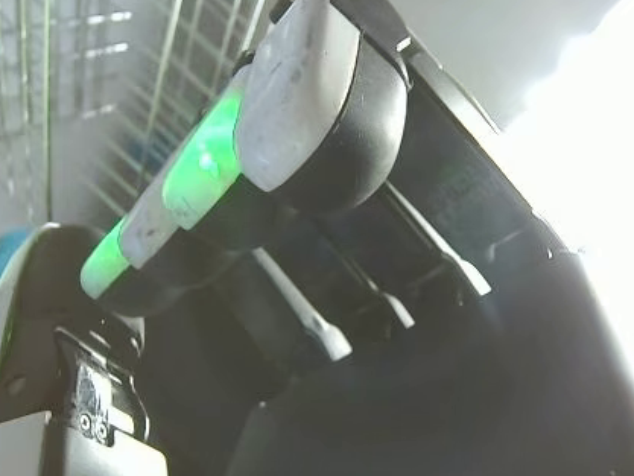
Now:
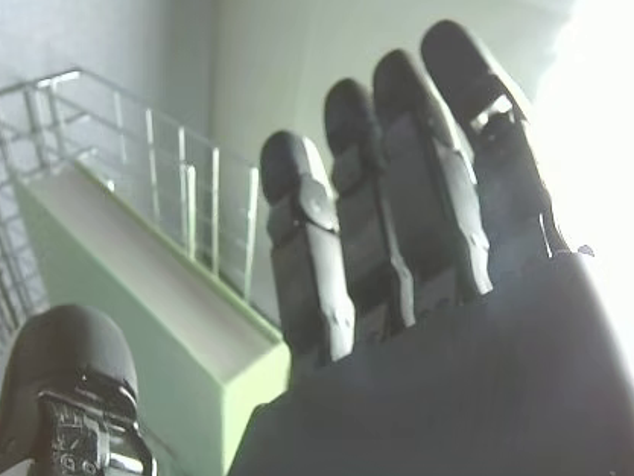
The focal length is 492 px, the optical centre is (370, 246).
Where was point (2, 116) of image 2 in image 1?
out of view
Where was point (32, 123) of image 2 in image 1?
out of view
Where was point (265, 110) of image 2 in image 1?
out of view
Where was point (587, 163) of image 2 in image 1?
out of view
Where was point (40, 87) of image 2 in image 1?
out of view
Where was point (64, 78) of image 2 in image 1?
out of view
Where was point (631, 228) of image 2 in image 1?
out of view
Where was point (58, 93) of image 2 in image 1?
out of view
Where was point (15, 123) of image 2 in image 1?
out of view
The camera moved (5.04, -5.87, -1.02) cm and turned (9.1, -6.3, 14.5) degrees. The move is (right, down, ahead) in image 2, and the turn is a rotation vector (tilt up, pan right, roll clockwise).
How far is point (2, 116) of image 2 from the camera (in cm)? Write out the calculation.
Same point in image 1: out of view, so can't triangulate
Depth ≈ 28.4 cm
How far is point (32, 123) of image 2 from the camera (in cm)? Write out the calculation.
Same point in image 1: out of view, so can't triangulate
Depth ≈ 30.2 cm
